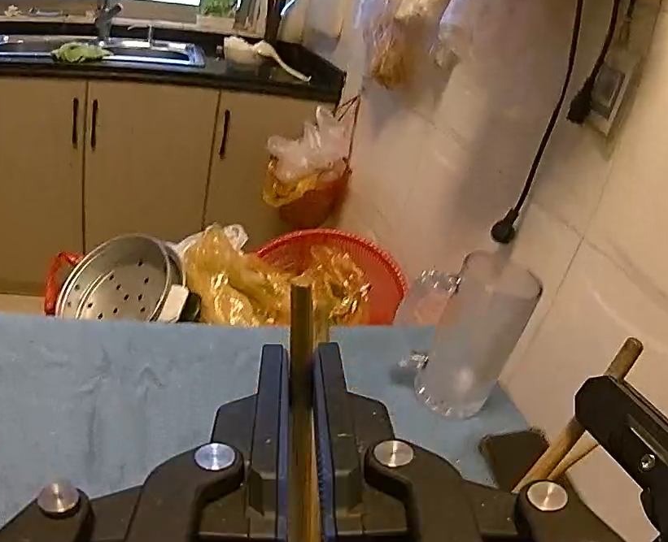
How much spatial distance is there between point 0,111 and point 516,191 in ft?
4.167

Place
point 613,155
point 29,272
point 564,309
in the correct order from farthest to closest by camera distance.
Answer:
point 29,272, point 564,309, point 613,155

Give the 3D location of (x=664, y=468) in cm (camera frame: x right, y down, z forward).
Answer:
(9.3, 5.7, 11.0)

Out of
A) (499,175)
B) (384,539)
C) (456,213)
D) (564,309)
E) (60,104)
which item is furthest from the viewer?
(60,104)

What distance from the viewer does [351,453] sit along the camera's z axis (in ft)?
0.273

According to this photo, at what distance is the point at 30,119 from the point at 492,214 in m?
1.175

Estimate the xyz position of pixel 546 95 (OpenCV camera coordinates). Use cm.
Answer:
(28.5, -22.5, 58.9)

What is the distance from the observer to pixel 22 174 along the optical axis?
1.203 m

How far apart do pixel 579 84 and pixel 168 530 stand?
0.652m

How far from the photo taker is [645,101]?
0.466m

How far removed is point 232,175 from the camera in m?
1.401

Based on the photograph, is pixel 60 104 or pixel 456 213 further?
pixel 60 104

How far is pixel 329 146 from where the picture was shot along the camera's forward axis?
1.171 meters

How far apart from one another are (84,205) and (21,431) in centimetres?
114.8

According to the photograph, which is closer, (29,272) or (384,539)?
(384,539)

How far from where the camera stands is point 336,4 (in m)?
1.343

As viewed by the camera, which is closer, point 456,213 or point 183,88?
point 456,213

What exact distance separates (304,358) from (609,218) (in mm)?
542

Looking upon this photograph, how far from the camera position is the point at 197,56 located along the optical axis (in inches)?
54.56

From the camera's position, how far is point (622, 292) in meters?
0.513

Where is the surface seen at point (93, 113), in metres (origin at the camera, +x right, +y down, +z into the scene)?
(-0.643, -0.418, 1.180)

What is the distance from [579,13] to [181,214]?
47.13 inches

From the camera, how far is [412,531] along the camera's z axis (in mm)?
66
